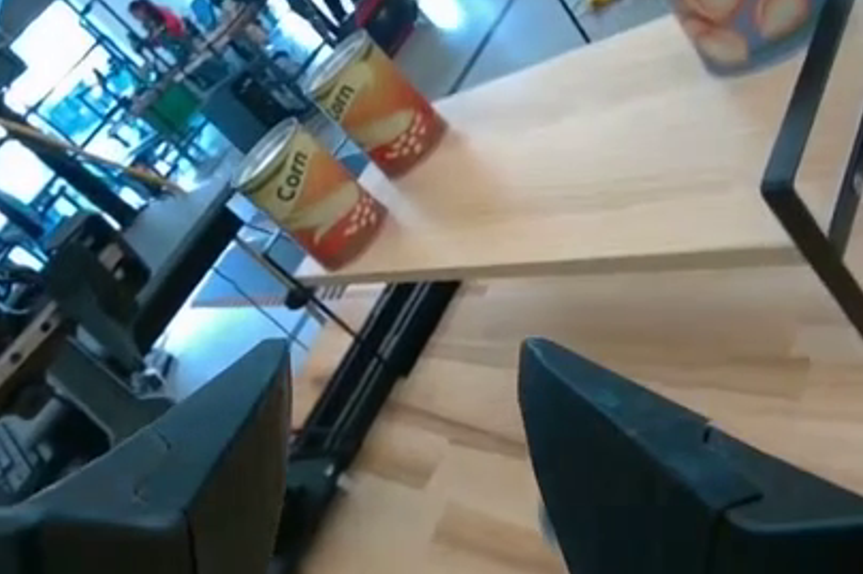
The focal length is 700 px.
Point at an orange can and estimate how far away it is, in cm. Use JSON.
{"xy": [362, 90], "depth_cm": 51.7}
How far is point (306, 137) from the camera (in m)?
0.491
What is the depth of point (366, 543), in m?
0.527
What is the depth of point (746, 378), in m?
0.399
